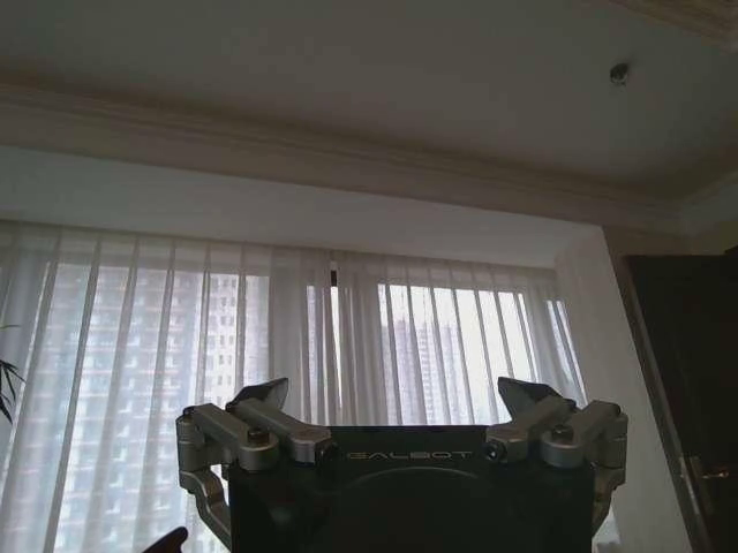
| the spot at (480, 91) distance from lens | 185.6cm |
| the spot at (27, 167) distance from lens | 177.2cm |
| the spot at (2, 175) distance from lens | 181.8cm |
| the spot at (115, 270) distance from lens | 242.0cm |
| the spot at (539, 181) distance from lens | 245.3cm |
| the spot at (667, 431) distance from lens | 211.8cm |
